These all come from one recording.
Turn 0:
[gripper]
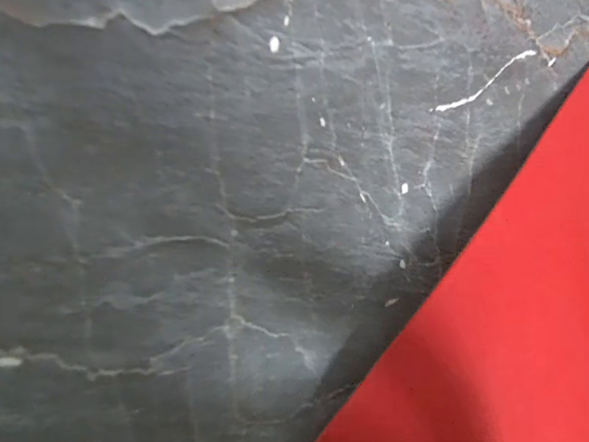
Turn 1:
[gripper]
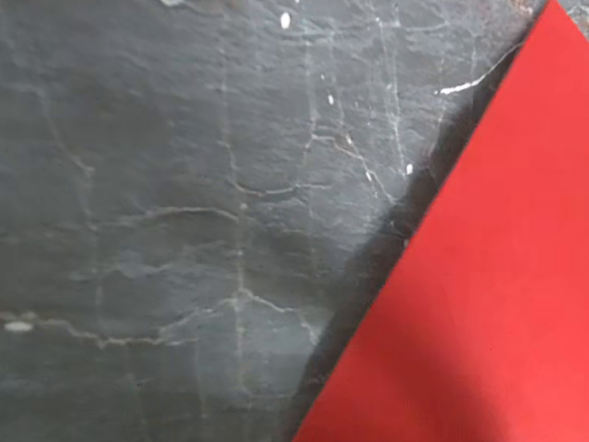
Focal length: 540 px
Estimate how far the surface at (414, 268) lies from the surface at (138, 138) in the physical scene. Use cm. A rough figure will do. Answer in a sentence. The direct distance between the surface at (138, 138) and the surface at (414, 268) works out to 6 centimetres.
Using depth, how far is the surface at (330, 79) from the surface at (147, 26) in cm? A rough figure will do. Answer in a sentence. The actual distance between the surface at (330, 79) and the surface at (147, 26) is close to 3 centimetres.
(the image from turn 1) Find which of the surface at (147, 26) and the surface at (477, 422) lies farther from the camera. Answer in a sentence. Of the surface at (147, 26) and the surface at (477, 422), the more remote from the camera is the surface at (477, 422).
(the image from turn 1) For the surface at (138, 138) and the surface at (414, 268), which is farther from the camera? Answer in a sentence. Comparing the surface at (414, 268) and the surface at (138, 138), the more distant object is the surface at (414, 268).
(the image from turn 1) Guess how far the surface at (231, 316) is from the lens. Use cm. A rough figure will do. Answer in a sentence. The distance from the camera to the surface at (231, 316) comes out to 10 centimetres.
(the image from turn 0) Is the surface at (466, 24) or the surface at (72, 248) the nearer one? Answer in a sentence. Of the surface at (466, 24) and the surface at (72, 248), the shallower in depth is the surface at (72, 248).
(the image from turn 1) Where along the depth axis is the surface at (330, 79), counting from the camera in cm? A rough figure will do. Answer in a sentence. In camera coordinates, the surface at (330, 79) has a depth of 10 centimetres.
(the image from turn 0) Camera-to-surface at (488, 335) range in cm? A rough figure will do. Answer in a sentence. Measured from the camera, the surface at (488, 335) is 12 centimetres away.
